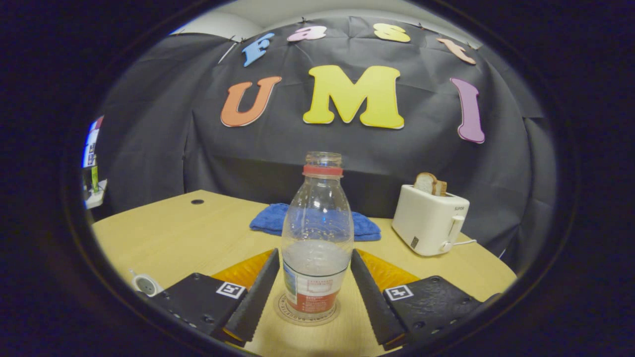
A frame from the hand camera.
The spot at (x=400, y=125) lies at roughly 0.453 meters from the camera.
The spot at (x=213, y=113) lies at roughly 0.725 meters from the camera.
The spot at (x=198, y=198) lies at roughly 0.555 meters from the camera.
